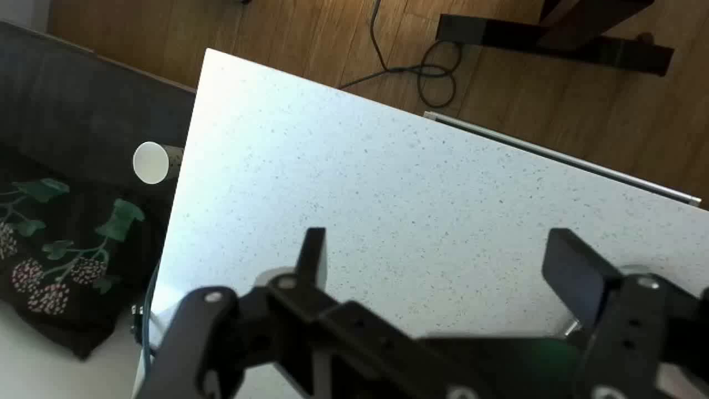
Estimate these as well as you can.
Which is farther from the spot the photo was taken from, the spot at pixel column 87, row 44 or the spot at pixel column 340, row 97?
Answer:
spot at pixel column 87, row 44
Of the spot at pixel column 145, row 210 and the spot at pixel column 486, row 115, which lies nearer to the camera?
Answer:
spot at pixel column 145, row 210
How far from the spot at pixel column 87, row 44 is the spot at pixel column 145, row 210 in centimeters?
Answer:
109
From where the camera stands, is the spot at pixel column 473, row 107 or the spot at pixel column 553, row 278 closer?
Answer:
spot at pixel column 553, row 278
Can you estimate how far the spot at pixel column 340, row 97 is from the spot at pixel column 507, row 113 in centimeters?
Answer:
95
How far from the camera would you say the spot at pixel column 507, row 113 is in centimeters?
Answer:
127
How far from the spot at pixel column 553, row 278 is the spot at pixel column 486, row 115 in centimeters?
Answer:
122
